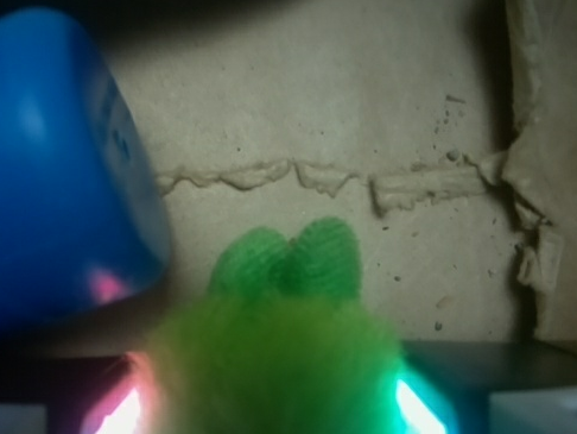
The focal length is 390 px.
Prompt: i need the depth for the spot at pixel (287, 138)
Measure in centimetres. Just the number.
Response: 7.4

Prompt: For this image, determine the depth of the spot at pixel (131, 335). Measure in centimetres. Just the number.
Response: 6.4

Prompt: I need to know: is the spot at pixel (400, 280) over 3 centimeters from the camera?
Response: yep

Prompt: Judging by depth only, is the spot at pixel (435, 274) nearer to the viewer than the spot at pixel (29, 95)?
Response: nope

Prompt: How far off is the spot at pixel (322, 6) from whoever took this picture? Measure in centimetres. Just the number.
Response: 8.0

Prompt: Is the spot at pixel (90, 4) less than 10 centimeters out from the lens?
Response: yep

